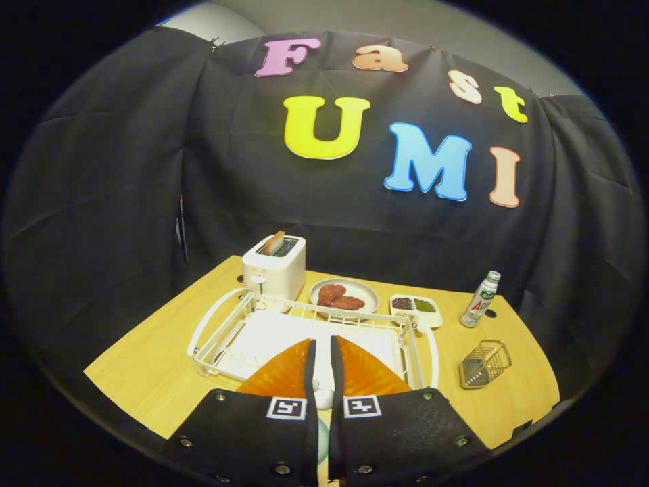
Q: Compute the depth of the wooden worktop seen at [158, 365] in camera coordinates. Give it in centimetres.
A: about 28.2 centimetres
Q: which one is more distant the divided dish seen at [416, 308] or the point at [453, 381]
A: the divided dish seen at [416, 308]
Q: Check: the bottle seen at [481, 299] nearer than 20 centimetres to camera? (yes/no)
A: no
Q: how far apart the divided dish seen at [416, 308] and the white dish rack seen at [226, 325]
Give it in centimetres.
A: about 52.9 centimetres
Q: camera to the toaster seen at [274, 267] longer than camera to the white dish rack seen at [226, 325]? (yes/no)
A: yes
